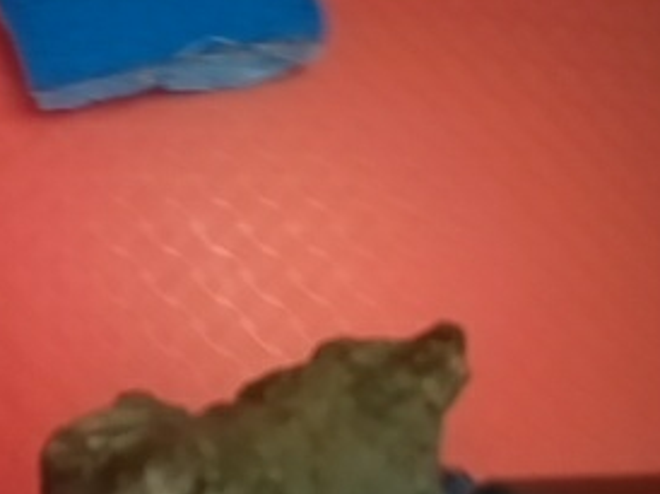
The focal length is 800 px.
* **measured depth of the spot at pixel x=230, y=109:** 7.4 in
* **the spot at pixel x=302, y=232 distance from lens:** 7.5 in
* **Distance (the spot at pixel x=20, y=427, the spot at pixel x=550, y=143):** 5.9 in
* **the spot at pixel x=20, y=427 depth (from camera):** 6.5 in
